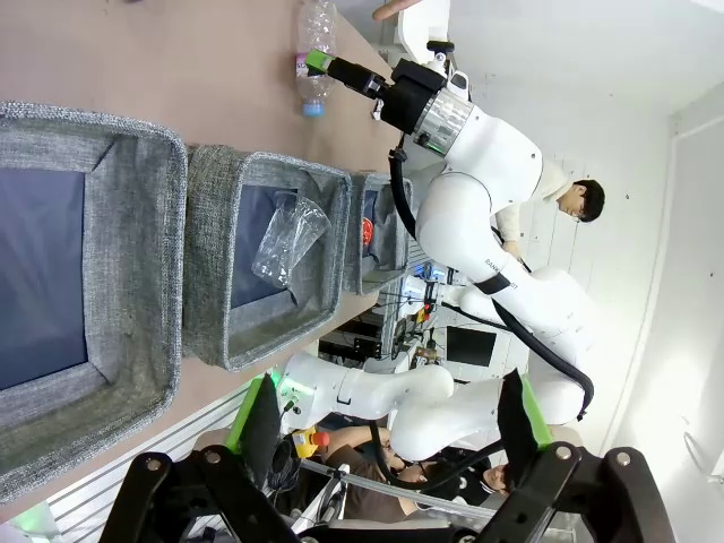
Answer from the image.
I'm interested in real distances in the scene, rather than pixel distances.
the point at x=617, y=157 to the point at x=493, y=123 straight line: 3.25 m
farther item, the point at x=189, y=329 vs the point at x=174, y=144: The point at x=189, y=329
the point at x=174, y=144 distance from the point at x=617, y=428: 4.18 m
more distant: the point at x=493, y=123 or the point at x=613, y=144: The point at x=613, y=144
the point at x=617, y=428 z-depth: 3.22 m
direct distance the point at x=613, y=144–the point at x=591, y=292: 1.30 m
